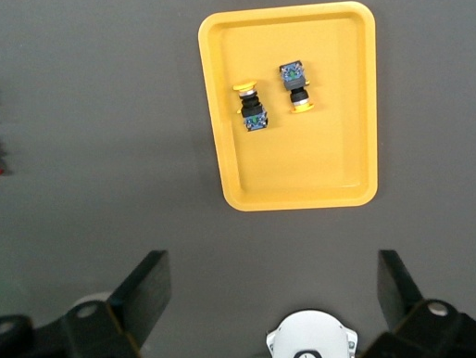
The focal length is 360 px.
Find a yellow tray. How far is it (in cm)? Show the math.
Location: (311, 159)
Edges: (285, 7), (295, 208)
Size in pixels = sqrt((295 - 285)^2 + (208 - 7)^2) = 201 px
Actual size ≈ 33.3 cm
Distance from the camera = focal length * actual size / size in pixels = 360 * 33.3 / 201 = 59.6 cm
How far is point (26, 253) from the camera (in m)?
0.73
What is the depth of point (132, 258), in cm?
71.9
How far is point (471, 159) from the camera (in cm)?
61.0
